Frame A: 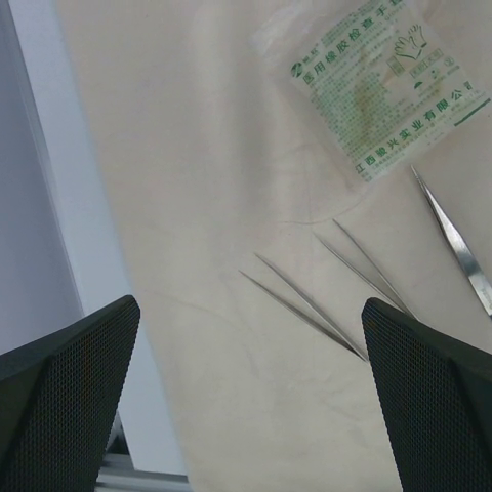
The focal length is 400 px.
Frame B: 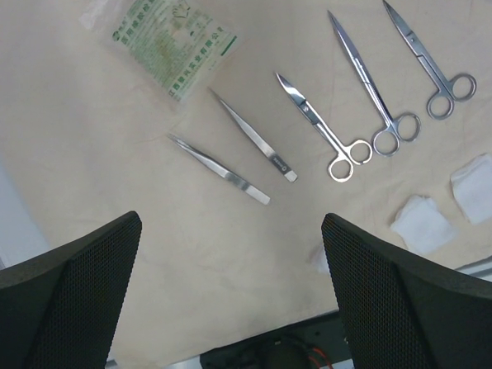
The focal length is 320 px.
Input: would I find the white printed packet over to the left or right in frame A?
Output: right
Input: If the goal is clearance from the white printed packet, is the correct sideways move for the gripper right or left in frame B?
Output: right
